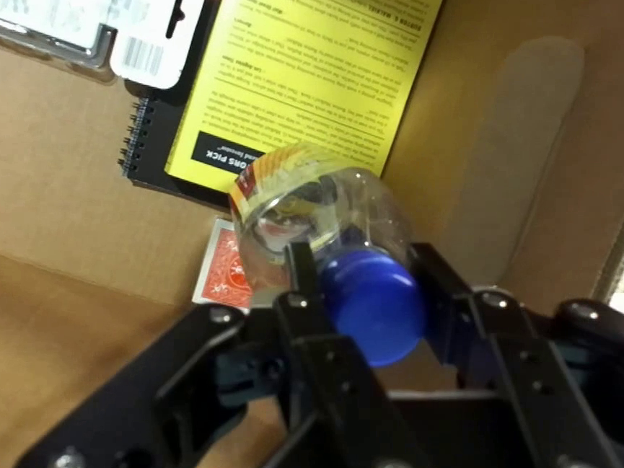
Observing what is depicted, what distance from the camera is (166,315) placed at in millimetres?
369

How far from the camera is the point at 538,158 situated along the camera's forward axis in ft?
0.706

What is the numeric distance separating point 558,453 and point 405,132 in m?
0.300

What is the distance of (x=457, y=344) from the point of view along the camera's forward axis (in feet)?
0.437

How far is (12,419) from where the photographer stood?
0.619ft

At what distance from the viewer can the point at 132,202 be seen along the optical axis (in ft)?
1.232

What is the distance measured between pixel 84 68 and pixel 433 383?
0.298m

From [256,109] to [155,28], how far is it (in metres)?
0.085

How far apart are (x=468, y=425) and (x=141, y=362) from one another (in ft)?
0.199

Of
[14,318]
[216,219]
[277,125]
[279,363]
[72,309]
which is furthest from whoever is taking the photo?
[216,219]

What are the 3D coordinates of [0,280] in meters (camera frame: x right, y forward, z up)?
(-0.195, 0.317, -0.029)

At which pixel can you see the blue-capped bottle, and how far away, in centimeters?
(338, 215), 18.7 centimeters

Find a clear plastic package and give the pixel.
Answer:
[22,5]

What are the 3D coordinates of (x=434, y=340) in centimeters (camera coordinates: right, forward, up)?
(3.3, 14.9, -2.9)

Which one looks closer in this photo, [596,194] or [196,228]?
[596,194]

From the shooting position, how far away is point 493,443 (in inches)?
3.45

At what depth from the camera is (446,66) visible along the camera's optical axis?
33.2cm

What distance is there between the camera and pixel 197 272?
0.392 m

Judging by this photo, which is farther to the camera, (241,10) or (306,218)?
(241,10)
